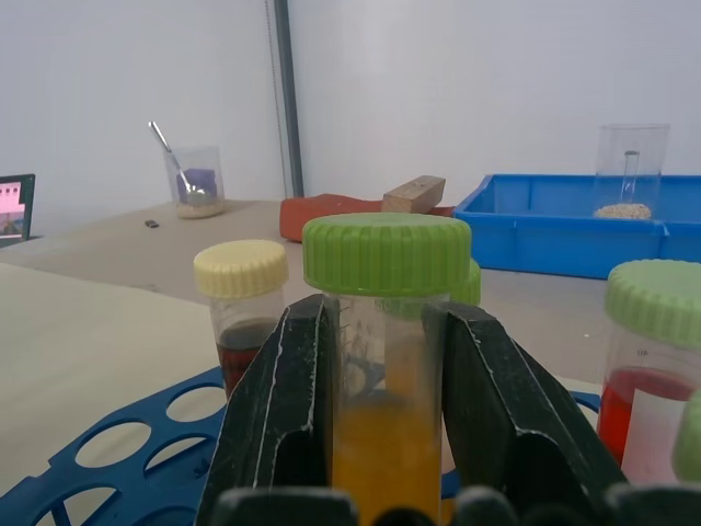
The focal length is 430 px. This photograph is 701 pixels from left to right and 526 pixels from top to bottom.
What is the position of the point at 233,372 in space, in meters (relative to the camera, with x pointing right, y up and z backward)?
(-0.041, -0.040, -0.159)

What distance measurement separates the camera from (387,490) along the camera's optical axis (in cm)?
8.4

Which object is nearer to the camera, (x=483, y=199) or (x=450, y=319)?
(x=450, y=319)

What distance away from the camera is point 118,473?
15.2cm

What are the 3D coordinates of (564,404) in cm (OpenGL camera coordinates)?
(3.1, -2.0, -6.1)

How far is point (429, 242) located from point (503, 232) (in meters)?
0.363

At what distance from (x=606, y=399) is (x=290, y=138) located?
3.191 ft

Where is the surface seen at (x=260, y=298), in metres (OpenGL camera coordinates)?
(-0.029, -0.013, -0.149)

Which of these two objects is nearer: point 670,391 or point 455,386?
point 455,386

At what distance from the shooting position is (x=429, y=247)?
74 millimetres

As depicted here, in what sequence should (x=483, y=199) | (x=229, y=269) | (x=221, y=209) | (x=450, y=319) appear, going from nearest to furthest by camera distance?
(x=450, y=319) → (x=229, y=269) → (x=483, y=199) → (x=221, y=209)

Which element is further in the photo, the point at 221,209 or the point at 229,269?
the point at 221,209

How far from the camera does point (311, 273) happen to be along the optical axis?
0.080 m

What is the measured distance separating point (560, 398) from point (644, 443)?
0.263 ft

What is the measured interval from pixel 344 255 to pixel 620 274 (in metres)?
0.092

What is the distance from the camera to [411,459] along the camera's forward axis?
84mm

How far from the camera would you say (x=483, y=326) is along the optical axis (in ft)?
0.258

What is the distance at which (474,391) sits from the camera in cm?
7.2

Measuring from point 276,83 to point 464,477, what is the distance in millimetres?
1025

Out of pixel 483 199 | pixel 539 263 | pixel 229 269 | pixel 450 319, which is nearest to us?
pixel 450 319

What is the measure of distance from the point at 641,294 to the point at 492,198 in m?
0.499

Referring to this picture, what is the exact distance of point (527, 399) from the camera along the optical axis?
6.2 centimetres

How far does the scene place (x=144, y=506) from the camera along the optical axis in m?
0.138
